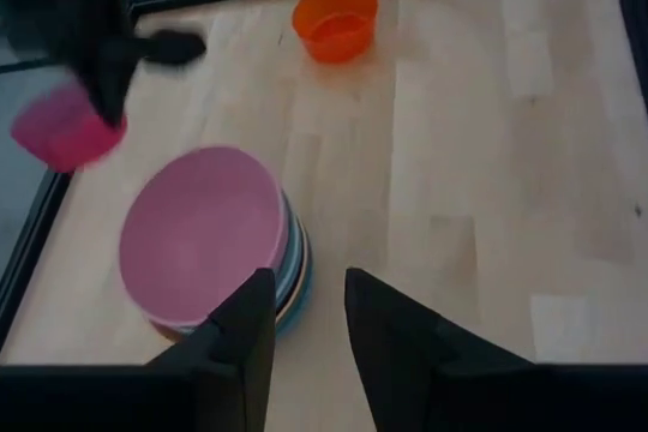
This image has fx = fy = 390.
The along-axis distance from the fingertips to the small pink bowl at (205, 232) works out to 222 mm.
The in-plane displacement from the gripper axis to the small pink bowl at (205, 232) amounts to 76 mm left and 72 mm down.
